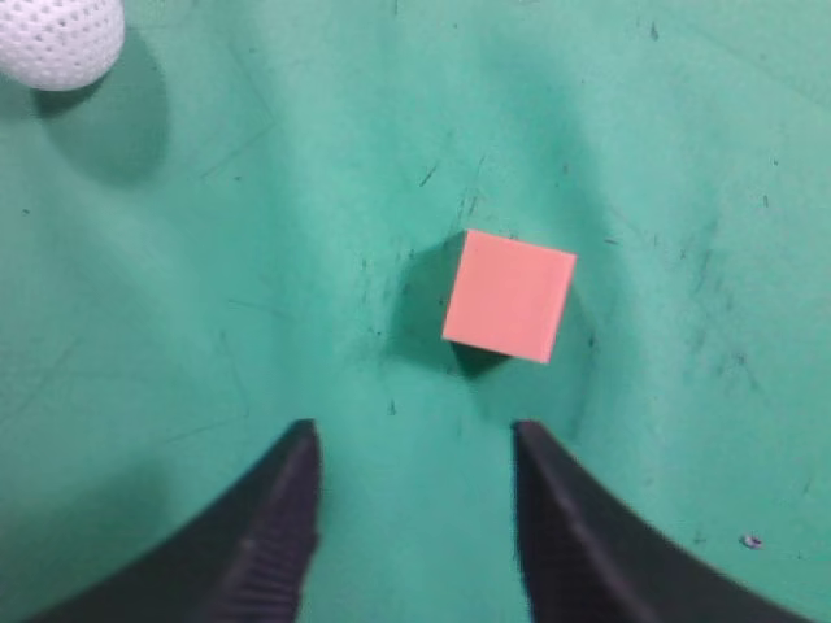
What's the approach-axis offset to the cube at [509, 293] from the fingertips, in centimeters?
Along the gripper's pointing direction, the cube at [509, 293] lies ahead of the fingertips by 5.4 centimeters.
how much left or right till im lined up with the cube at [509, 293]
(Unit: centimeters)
Measured left/right from the fingertips, the cube at [509, 293] sits 2.7 centimeters to the right.
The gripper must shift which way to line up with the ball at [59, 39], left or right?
Relative to the gripper, the ball at [59, 39] is on the left.
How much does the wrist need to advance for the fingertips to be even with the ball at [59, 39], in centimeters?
Along the gripper's pointing direction, the ball at [59, 39] lies ahead of the fingertips by 8.1 centimeters.
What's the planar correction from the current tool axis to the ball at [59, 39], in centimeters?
The sideways and vertical offset from the gripper's axis to the ball at [59, 39] is 9.0 centimeters to the left and 6.3 centimeters up.
